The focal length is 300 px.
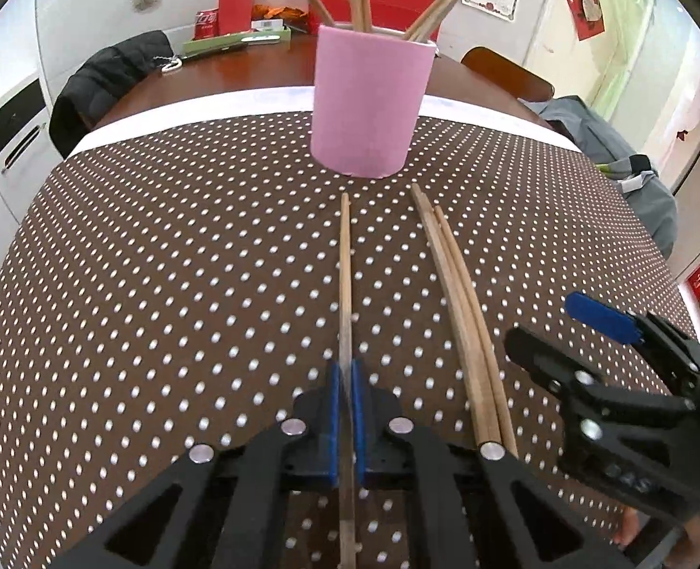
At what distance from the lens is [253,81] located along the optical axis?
342 mm

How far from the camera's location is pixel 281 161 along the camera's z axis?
22.1 centimetres

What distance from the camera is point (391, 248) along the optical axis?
184 mm

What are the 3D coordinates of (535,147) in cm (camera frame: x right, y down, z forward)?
(28.5, -21.1, 35.0)

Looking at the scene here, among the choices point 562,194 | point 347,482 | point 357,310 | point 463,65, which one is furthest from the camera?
point 463,65

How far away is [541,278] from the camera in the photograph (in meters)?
0.193

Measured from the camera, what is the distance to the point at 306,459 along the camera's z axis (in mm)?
68

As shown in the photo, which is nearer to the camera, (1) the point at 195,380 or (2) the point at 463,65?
(1) the point at 195,380

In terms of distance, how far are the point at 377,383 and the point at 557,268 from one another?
18.6 cm

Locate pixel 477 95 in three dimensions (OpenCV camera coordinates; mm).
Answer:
(253, -374, 455)

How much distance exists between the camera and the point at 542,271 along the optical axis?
197 millimetres

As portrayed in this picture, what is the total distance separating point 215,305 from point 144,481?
0.101m

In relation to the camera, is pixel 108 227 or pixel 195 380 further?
pixel 108 227

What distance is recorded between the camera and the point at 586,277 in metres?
0.207

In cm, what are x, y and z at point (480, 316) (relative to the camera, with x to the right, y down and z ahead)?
(7.6, 1.8, 15.8)

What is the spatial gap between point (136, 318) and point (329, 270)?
0.116m

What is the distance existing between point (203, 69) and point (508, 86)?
0.967 m

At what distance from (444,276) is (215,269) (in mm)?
136

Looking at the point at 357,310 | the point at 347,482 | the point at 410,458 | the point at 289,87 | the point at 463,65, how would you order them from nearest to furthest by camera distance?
the point at 410,458 < the point at 347,482 < the point at 357,310 < the point at 289,87 < the point at 463,65

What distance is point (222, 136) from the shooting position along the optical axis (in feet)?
0.786

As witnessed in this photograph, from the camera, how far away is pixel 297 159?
22.7cm

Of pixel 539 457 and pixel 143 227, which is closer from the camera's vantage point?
pixel 539 457

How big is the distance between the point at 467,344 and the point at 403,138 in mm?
157
